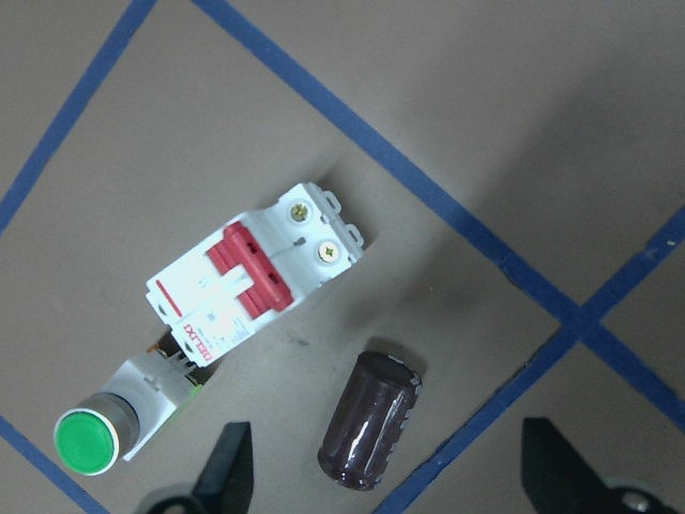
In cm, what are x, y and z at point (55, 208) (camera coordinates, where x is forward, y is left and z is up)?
(24.0, 14.2, 2.3)

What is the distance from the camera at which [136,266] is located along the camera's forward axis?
0.779ft

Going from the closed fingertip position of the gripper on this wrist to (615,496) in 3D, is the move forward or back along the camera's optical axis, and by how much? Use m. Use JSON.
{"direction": "back", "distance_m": 0.056}

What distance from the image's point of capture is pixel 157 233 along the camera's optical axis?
234 millimetres

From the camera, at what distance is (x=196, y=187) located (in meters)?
0.228

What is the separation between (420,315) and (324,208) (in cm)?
6.9

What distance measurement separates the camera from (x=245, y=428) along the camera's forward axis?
0.470ft

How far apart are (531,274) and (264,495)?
166 mm

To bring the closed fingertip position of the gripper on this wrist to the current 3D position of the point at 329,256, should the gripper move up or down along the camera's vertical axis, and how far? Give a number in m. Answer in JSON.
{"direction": "up", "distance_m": 0.058}

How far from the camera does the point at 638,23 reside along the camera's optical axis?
0.632 feet

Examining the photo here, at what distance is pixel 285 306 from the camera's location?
0.154 meters

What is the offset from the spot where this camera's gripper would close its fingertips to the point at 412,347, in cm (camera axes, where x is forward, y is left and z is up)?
(6.3, -1.8, 1.7)

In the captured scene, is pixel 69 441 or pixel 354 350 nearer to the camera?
pixel 69 441

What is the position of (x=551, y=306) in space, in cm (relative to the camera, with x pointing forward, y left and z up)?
(21.2, -8.7, -2.2)

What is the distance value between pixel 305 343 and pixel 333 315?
0.063ft

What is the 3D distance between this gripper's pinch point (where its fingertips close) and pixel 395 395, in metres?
0.039

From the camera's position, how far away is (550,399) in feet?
0.712

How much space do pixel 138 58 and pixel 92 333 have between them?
0.439 ft

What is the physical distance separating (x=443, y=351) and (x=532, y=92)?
4.56 inches

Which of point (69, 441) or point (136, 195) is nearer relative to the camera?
point (69, 441)

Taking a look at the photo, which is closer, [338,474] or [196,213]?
[338,474]

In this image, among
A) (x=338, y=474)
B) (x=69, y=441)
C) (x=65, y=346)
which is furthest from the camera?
(x=65, y=346)

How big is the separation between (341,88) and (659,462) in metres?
0.212

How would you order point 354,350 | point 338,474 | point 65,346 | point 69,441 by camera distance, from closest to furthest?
point 69,441 → point 338,474 → point 354,350 → point 65,346

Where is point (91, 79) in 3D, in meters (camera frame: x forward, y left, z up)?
(0.229, 0.119, 0.082)

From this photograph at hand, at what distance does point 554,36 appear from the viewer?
0.198 m

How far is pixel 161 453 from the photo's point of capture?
24.9 cm
